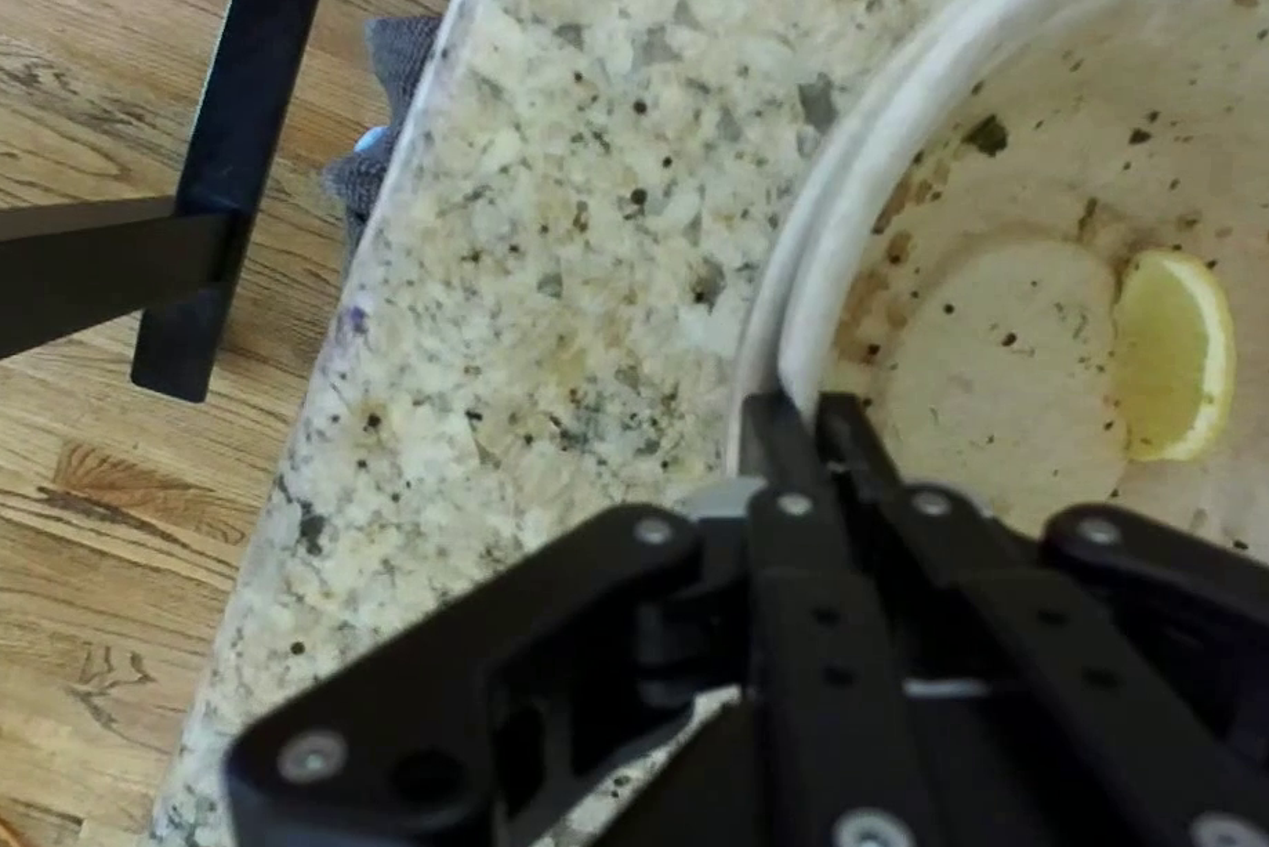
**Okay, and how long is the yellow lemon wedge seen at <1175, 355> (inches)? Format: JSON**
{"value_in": 1.9}

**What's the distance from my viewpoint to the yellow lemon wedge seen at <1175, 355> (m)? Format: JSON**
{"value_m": 0.230}

